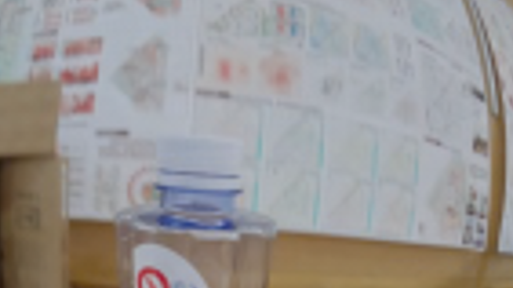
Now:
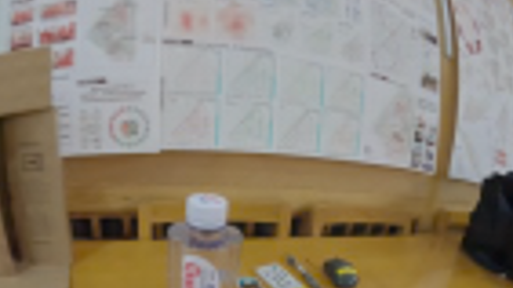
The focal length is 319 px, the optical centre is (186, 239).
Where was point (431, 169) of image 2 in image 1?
[481, 245]
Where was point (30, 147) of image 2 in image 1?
[28, 199]
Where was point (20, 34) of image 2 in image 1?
[38, 70]
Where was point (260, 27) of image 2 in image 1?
[306, 81]
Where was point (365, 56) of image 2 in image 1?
[419, 117]
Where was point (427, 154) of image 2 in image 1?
[478, 228]
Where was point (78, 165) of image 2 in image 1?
[89, 231]
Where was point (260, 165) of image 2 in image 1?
[302, 247]
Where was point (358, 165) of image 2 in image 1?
[410, 247]
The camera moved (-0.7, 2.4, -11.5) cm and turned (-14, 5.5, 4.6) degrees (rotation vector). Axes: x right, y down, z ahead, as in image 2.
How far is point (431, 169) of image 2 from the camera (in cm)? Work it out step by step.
Same point in image 1: (481, 245)
Lens distortion: too large to triangulate
Estimated depth ≈ 73.9 cm
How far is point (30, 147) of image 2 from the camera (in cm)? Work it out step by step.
Same point in image 1: (28, 199)
Lens distortion: too large to triangulate
Estimated depth ≈ 48.7 cm
